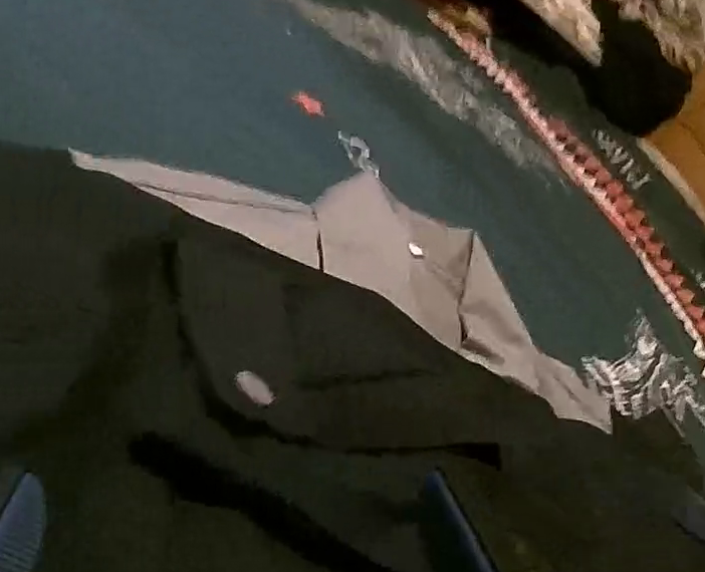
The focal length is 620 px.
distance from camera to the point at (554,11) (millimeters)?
1450

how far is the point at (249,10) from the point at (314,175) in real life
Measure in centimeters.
26.4

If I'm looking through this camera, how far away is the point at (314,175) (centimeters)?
38.4

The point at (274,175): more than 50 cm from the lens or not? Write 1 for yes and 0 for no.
0

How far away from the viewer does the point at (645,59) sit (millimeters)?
1481

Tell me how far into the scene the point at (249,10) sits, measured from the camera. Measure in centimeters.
54.8

